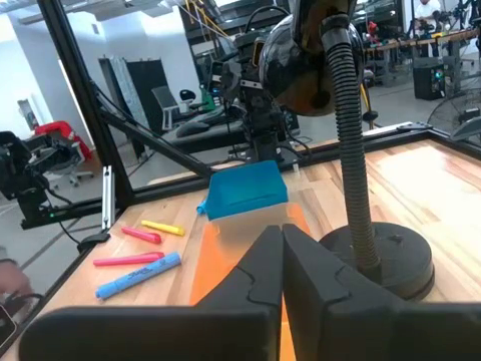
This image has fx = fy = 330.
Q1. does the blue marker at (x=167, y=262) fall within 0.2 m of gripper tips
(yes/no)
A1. no

